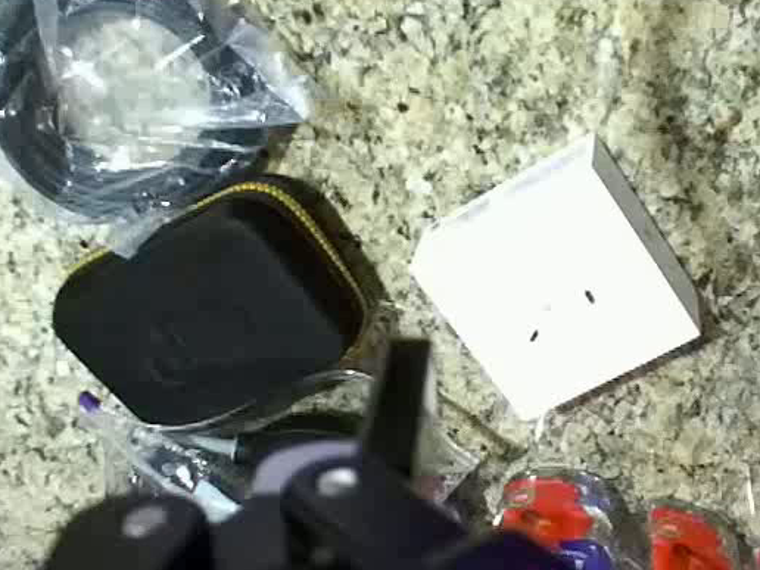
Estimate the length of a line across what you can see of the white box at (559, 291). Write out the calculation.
True size ~ 10.6 cm
Opposite edges: (498, 187), (611, 379)
Apparent size = sqrt((611 - 498)**2 + (379 - 187)**2) = 223 px
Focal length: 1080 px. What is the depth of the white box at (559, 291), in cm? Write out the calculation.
Distance = focal length * true size / apparent size = 1080 * 10.6 / 223 = 51.3 cm
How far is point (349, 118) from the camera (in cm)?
51.7
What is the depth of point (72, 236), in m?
0.565
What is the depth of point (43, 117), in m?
0.513
